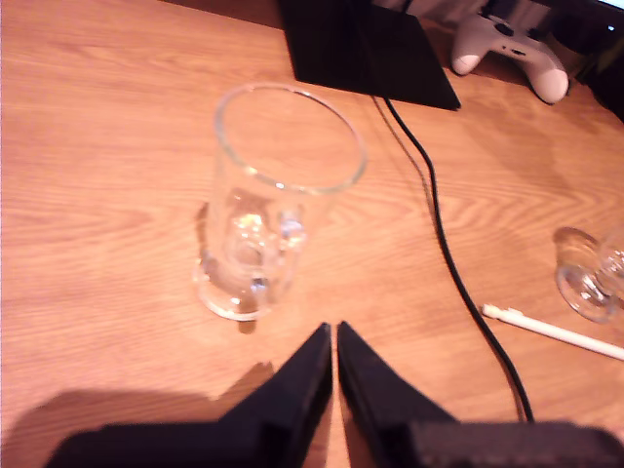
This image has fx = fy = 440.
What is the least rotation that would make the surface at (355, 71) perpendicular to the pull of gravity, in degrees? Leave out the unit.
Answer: 1
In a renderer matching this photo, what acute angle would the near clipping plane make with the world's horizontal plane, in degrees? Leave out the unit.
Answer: 42
